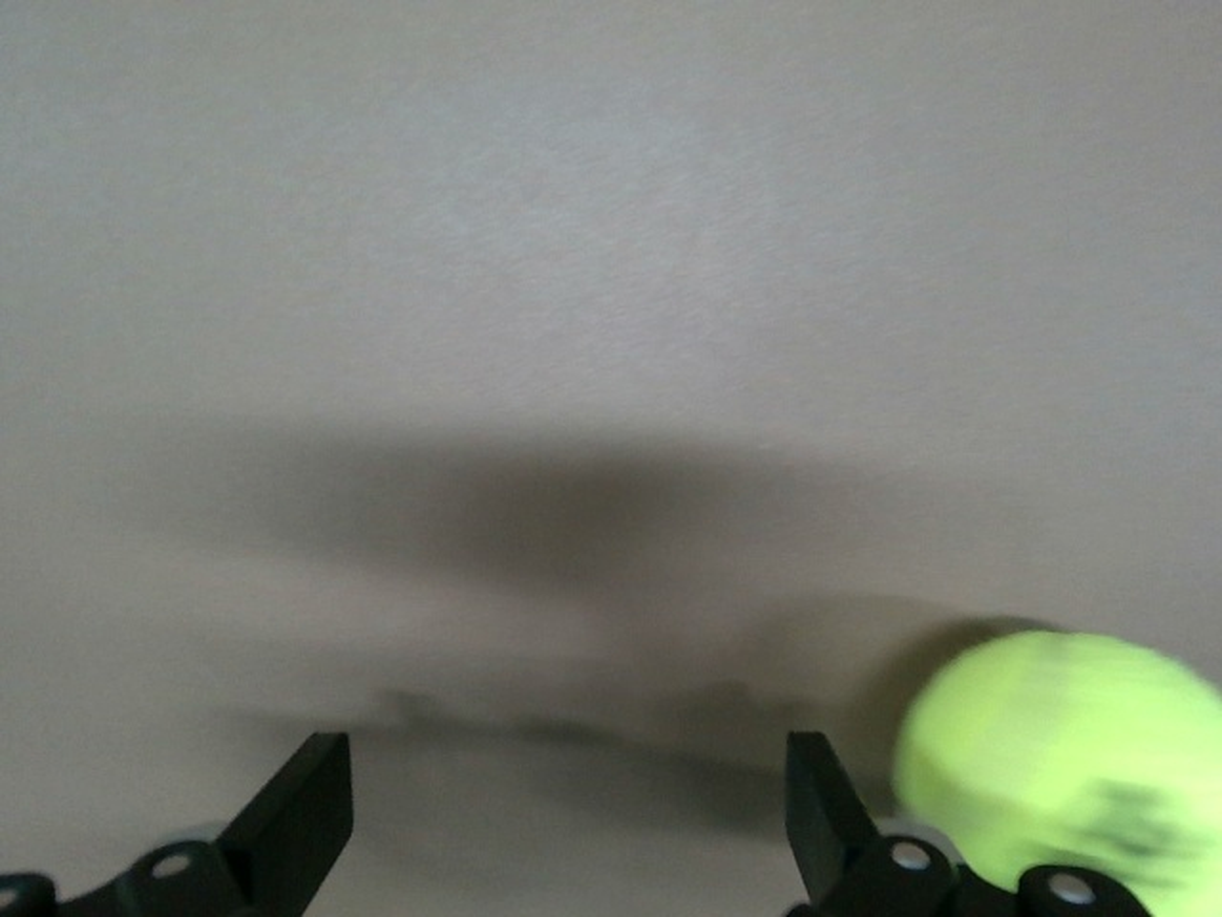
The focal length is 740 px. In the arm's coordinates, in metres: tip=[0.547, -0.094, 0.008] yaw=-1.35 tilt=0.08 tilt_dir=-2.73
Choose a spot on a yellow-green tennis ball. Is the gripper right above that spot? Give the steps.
Yellow-green tennis ball: pixel (1062, 749)
Going straight down, the gripper lands at: (576, 677)
Error right in the picture ≈ 0.099 m
Error up in the picture ≈ 0.007 m, after correcting for the viewing angle (in raw pixels, the point is below the landing spot)
Picture right, in the arm's axes = (cos(yaw), sin(yaw)) = (cos(-1.35), sin(-1.35)) = (0.219, -0.976)
Picture up, in the arm's axes = (-sin(yaw), cos(yaw)) = (0.976, 0.219)
Move = error right × picture right + error up × picture up = 0.099 × (0.219, -0.976) + 0.007 × (0.976, 0.219) = (0.029, -0.095) m
Goal = tip + move = (0.547, -0.094) + (0.029, -0.095) = (0.576, -0.189) m
Distance to move = √(0.029² + (-0.095)²) = 0.099 m
Lined up (within 0.02 m)? 0.099 ≥ 0.02, so no
